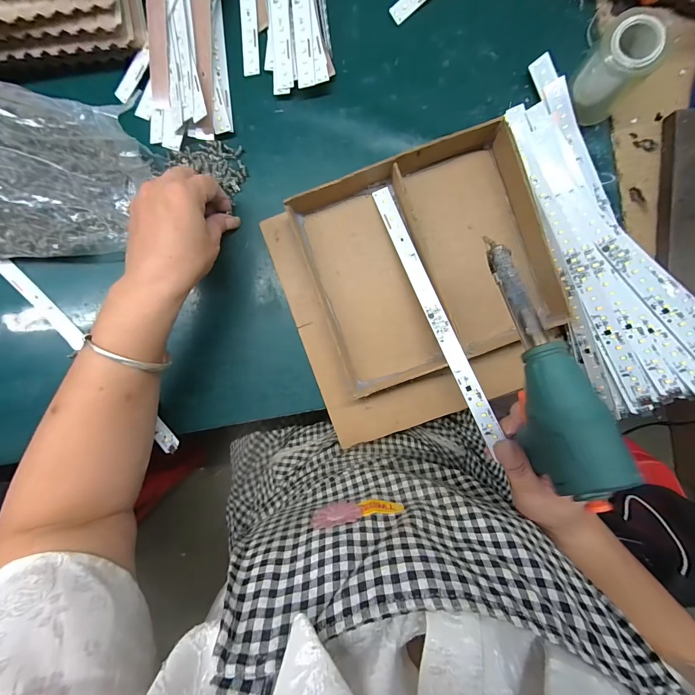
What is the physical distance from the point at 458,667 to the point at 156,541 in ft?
3.66

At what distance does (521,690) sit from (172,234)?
359 mm

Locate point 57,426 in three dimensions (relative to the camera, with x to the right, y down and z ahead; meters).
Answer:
(-0.215, 0.059, 0.230)

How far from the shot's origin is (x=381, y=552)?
0.644ft

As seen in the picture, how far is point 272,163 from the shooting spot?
12.91 inches

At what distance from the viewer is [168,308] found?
0.26 metres

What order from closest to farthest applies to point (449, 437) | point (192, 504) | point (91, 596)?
point (91, 596) < point (449, 437) < point (192, 504)

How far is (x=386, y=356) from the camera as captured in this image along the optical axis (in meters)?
0.33

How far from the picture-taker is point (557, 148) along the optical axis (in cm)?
30.4

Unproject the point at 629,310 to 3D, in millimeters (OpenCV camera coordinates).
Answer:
(257, -33, 283)

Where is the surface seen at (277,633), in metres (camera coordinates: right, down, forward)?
(-0.037, 0.153, 0.166)

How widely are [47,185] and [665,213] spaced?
1.985 ft

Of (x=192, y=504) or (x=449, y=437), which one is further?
(x=192, y=504)

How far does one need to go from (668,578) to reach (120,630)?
0.80m

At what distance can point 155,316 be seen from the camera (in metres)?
0.25

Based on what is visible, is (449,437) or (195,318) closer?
(195,318)

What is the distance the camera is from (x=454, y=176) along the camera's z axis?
0.32 m

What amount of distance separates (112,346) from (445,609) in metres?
0.28

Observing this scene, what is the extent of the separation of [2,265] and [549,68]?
0.60 meters

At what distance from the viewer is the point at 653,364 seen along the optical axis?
27.7 centimetres

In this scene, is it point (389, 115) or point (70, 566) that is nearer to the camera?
point (70, 566)

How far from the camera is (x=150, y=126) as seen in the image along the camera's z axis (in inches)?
12.87

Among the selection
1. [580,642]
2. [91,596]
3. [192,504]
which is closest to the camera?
[580,642]
